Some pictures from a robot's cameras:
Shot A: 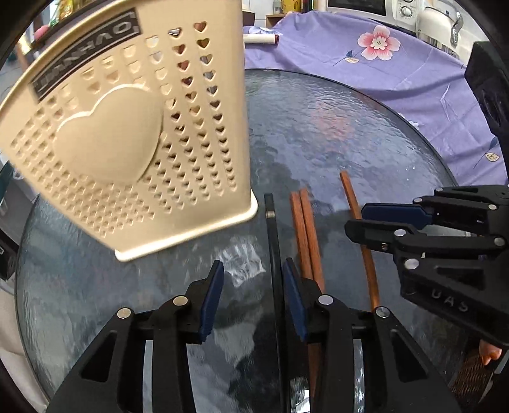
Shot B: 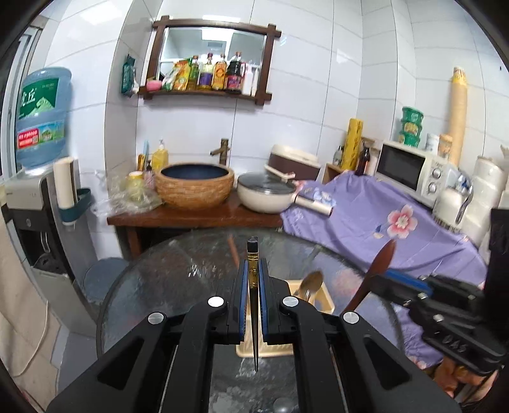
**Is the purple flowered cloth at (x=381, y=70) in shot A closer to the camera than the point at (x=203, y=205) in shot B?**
yes

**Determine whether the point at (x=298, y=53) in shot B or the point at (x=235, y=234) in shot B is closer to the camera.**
the point at (x=235, y=234) in shot B

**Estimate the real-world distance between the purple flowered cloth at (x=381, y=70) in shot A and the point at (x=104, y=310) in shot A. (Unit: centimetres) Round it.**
about 80 cm

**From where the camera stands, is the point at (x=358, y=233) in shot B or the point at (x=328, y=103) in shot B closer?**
the point at (x=358, y=233) in shot B

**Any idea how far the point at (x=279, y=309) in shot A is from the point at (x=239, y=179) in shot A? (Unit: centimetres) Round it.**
about 9 cm

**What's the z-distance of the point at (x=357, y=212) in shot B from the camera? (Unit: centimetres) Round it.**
about 90 cm

